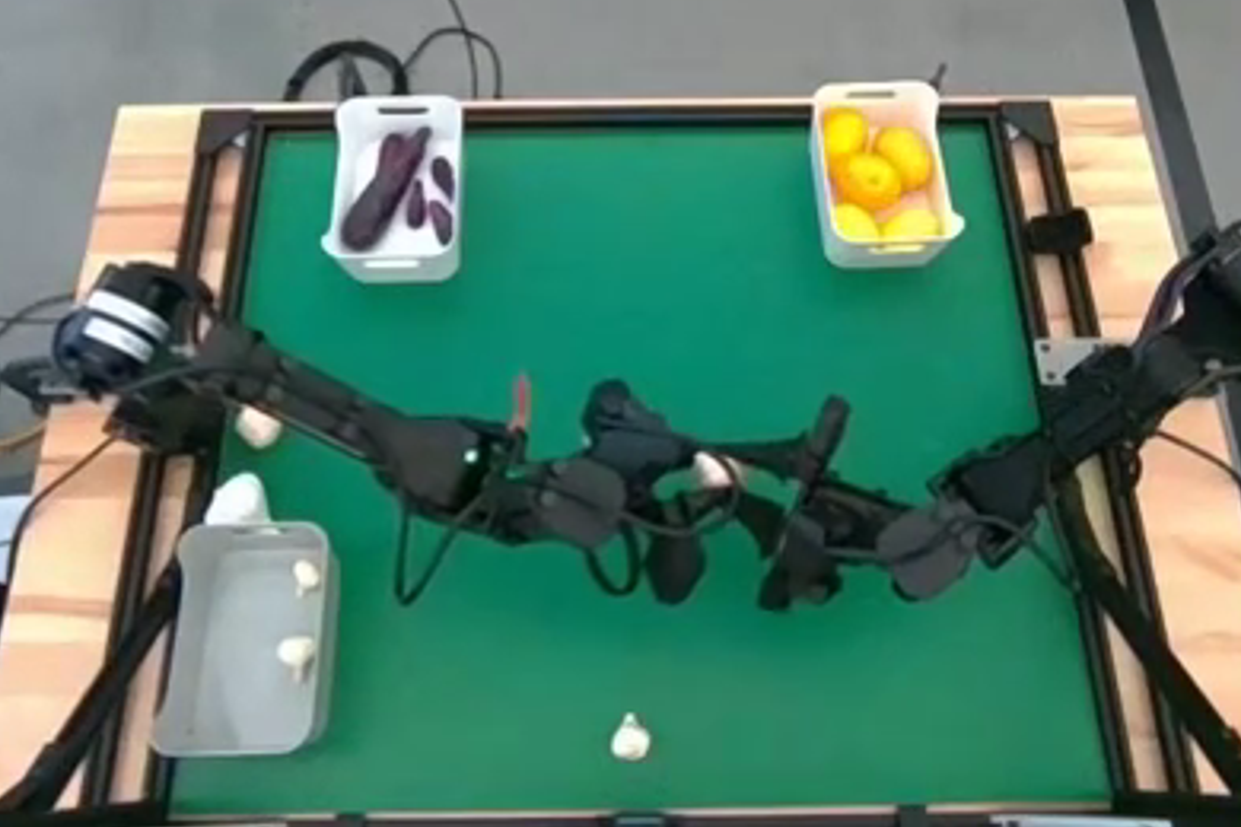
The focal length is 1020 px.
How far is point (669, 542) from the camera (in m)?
0.769
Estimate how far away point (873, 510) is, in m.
0.808
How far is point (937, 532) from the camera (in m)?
0.724
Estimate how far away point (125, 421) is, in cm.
88.8
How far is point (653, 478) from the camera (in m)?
0.776
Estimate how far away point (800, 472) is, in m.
0.818
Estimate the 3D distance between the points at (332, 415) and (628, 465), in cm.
22.1
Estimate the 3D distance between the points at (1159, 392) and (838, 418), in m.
0.226
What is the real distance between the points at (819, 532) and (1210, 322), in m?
0.317
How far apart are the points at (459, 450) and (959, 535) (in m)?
0.365
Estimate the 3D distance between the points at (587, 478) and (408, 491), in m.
0.130
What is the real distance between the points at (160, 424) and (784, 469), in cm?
54.0
